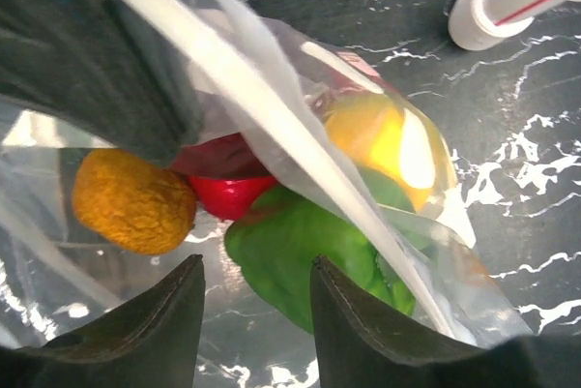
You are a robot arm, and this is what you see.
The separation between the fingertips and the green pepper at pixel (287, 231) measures 3.3 cm.
